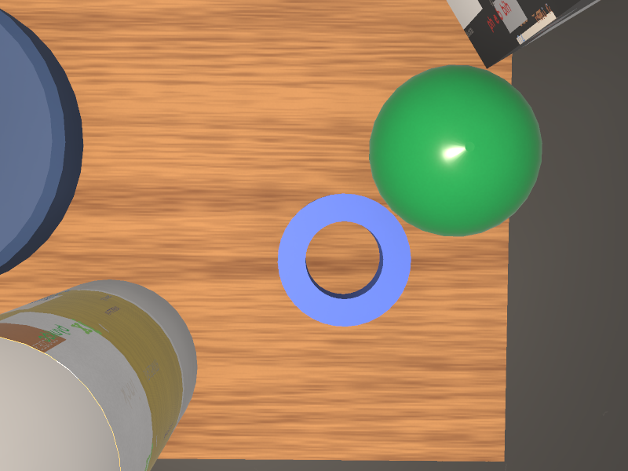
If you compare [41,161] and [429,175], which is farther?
[41,161]

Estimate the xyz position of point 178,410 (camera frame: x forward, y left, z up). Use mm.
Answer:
(326, 51, -66)

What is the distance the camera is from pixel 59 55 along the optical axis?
370 millimetres

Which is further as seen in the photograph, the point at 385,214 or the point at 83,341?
the point at 385,214

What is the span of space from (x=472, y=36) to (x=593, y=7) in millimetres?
55

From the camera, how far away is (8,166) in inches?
13.26

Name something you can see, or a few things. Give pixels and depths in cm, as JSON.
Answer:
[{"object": "ball", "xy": [455, 151], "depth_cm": 30.6}]

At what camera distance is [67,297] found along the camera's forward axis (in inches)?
12.12

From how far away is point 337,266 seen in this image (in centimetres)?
37.4

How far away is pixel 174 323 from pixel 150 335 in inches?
1.82

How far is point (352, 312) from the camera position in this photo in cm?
35.6

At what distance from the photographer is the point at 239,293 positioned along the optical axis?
1.228ft

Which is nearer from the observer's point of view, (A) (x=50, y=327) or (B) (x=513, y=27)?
(A) (x=50, y=327)

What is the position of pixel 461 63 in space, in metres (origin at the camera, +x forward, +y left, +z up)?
(0.370, -0.063, 0.074)

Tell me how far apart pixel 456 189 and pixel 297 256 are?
77mm

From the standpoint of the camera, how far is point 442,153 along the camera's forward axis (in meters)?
0.307

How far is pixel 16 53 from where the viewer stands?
1.099 ft

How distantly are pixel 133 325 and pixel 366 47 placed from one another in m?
0.156
